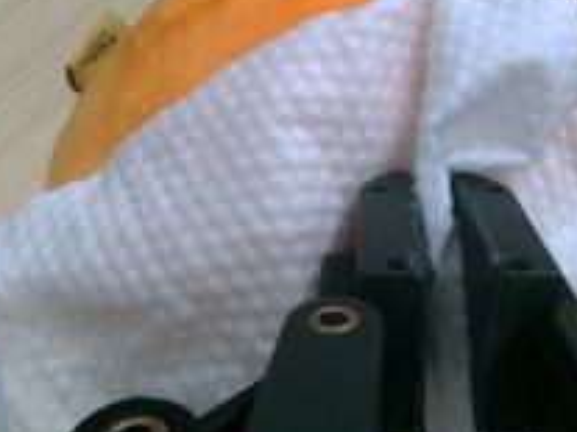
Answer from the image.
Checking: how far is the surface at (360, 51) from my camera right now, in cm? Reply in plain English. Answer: Looks like 9.6 centimeters.
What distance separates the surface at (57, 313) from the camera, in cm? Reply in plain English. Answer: 9.9 centimeters, roughly.
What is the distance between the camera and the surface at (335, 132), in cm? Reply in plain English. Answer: Looks like 9.6 centimeters.
